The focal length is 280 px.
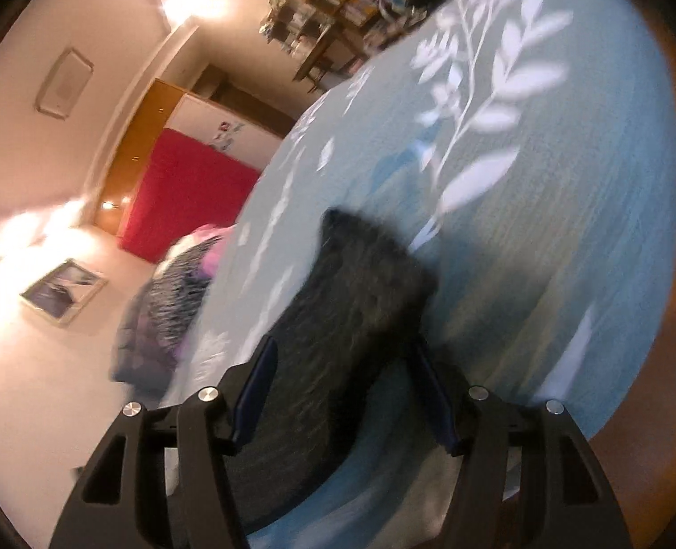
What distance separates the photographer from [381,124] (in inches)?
8.90

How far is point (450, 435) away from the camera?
62 mm

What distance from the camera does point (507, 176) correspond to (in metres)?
0.088

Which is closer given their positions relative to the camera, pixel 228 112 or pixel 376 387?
pixel 376 387

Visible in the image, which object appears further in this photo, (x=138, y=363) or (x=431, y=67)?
(x=138, y=363)

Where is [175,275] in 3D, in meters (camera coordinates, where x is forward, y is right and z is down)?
(1.272, -0.855, 0.005)

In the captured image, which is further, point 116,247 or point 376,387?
point 116,247

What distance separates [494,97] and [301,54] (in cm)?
319.9

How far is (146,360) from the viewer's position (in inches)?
56.25

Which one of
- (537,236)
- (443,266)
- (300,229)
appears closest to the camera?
(537,236)

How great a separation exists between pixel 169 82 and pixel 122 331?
4.061 meters

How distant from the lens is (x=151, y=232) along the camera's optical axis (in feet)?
10.161

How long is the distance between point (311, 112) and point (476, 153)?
66.5 centimetres

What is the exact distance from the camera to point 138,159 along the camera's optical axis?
114.66 inches

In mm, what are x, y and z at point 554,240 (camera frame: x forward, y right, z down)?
(67, 69, -11)

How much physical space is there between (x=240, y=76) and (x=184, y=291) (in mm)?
4813

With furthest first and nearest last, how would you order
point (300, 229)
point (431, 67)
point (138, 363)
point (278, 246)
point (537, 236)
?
1. point (138, 363)
2. point (278, 246)
3. point (300, 229)
4. point (431, 67)
5. point (537, 236)

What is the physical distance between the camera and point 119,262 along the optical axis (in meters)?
2.757

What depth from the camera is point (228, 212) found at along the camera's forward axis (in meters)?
3.288

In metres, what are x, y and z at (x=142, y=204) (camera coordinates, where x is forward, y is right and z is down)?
(2.933, -2.622, -0.938)

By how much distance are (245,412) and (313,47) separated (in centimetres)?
310.6

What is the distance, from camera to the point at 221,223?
10.834 ft

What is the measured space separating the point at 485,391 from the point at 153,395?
1901 mm
